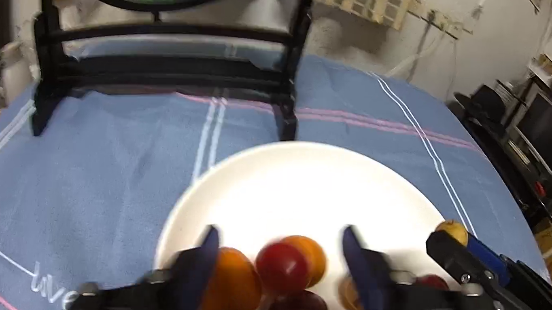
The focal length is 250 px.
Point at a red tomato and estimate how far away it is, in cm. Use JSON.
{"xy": [283, 266], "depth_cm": 13.1}
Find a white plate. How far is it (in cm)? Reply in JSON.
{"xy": [264, 193], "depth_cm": 21.1}
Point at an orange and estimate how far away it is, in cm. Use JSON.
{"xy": [233, 292], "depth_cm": 11.8}
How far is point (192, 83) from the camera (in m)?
0.290
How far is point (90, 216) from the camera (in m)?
0.160
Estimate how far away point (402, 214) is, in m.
0.222
